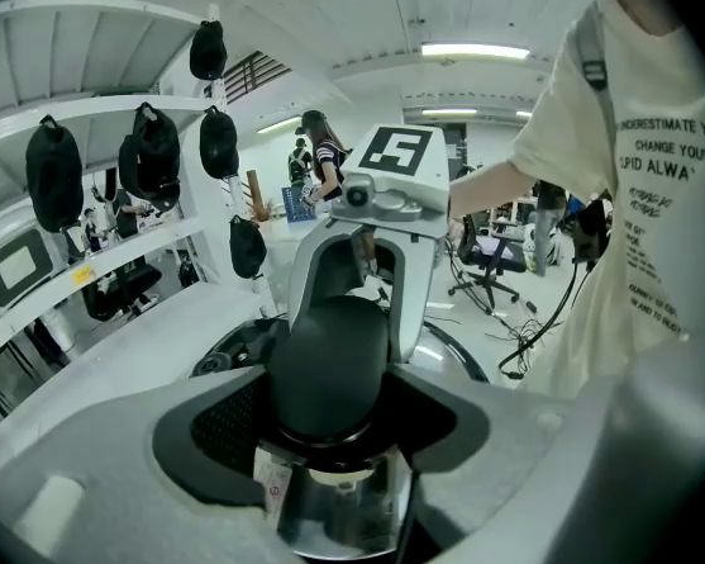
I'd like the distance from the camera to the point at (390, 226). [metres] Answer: 0.148 metres
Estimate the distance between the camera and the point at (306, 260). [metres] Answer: 0.152 metres
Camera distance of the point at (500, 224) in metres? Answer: 1.531 metres
